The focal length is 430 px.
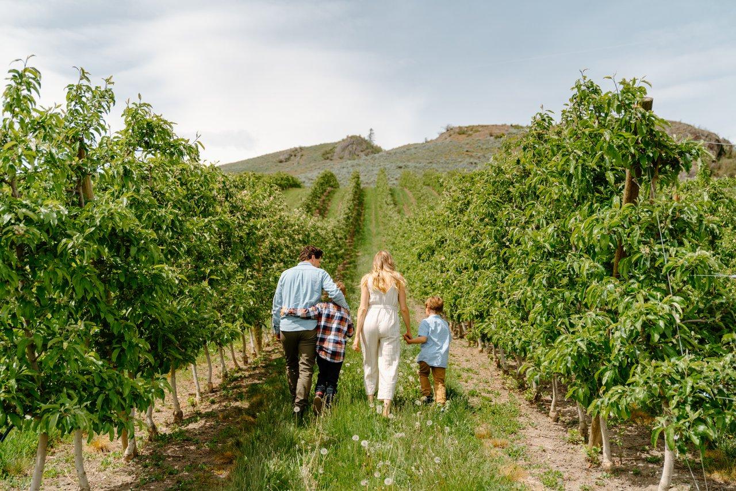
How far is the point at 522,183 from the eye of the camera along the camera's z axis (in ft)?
24.5

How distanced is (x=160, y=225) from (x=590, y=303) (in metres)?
5.00

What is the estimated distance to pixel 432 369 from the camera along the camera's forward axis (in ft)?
22.5

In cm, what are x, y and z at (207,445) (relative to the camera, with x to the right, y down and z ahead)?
(-232, 289, 621)

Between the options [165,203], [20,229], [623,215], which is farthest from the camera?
[165,203]

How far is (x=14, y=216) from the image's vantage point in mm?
3250

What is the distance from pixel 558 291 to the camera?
5.11 m

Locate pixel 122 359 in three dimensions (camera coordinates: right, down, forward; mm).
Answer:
(-2449, 1134, 4289)

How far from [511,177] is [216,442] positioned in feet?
21.4

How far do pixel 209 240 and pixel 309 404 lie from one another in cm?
299

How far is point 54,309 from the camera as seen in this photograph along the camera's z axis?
12.3ft

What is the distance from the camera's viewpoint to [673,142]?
4.15 meters

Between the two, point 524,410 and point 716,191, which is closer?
point 716,191

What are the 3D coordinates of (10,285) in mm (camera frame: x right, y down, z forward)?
(-2779, 310, 3334)

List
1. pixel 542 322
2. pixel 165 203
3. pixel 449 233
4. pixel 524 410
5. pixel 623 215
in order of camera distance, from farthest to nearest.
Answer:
pixel 449 233 → pixel 524 410 → pixel 165 203 → pixel 542 322 → pixel 623 215

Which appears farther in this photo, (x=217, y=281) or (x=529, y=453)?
(x=217, y=281)

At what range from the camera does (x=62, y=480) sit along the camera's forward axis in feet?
17.0

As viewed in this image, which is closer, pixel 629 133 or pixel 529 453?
pixel 629 133

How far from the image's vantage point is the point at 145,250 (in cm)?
421

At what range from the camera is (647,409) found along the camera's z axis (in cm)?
473

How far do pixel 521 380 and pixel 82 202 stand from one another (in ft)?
26.4

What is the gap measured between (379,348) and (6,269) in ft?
14.3

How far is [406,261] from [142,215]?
53.2 feet
